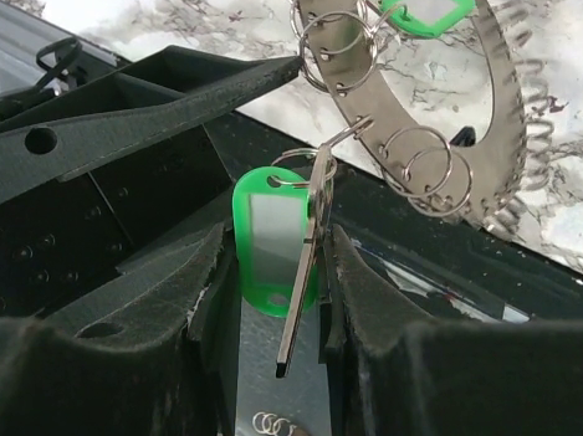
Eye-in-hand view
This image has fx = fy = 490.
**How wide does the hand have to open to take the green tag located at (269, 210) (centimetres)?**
Approximately 1.7 centimetres

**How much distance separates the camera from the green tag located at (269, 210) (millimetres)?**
Approximately 121 millimetres

